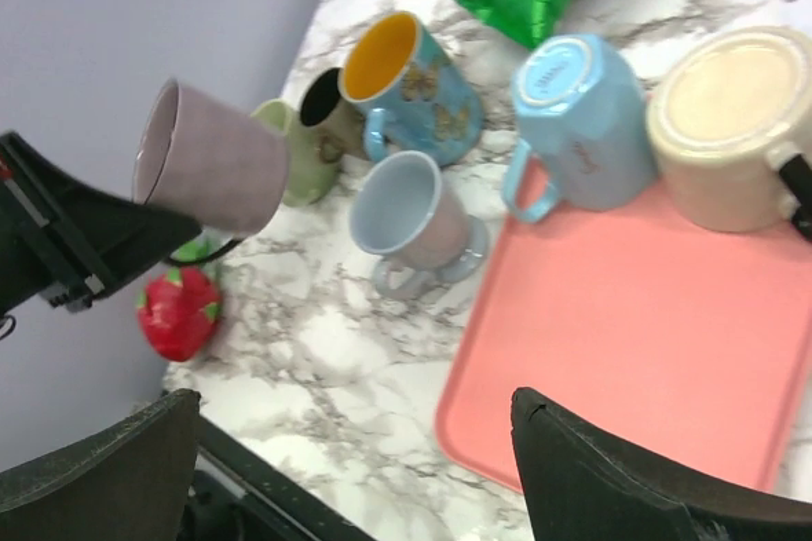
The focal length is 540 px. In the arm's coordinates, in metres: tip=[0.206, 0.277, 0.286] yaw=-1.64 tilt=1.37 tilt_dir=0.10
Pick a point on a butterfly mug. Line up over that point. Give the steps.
Butterfly mug: at (401, 80)
Going straight down, the gripper lands at: (631, 502)
Offset right in the image ~ -0.075 m
Offset up in the image ~ 0.313 m
Image right, in the arm's axes = (cos(yaw), sin(yaw)) = (cos(-1.64), sin(-1.64)) = (-0.069, -0.998)
Image up, in the arm's axes = (-sin(yaw), cos(yaw)) = (0.998, -0.069)
Move = offset right * image right + offset up * image up = -0.075 * (-0.069, -0.998) + 0.313 * (0.998, -0.069) = (0.318, 0.053) m
Target = tip + move = (0.206, 0.277) + (0.318, 0.053) = (0.524, 0.330) m
Distance to move = sqrt(0.318**2 + 0.053**2) = 0.322 m
Lined up before the move (within 0.02 m)? 0.322 >= 0.02, so no
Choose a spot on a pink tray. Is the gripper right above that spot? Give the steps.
Pink tray: at (664, 328)
Going straight down, the gripper lands at: (631, 502)
Offset right in the image ~ 0.044 m
Offset up in the image ~ 0.106 m
Image right, in the arm's axes = (cos(yaw), sin(yaw)) = (cos(-1.64), sin(-1.64)) = (-0.069, -0.998)
Image up, in the arm's axes = (-sin(yaw), cos(yaw)) = (0.998, -0.069)
Move = offset right * image right + offset up * image up = 0.044 * (-0.069, -0.998) + 0.106 * (0.998, -0.069) = (0.103, -0.051) m
Target = tip + move = (0.206, 0.277) + (0.103, -0.051) = (0.309, 0.226) m
Distance to move = sqrt(0.103**2 + (-0.051)**2) = 0.115 m
Lined up (within 0.02 m)? 0.115 >= 0.02, so no
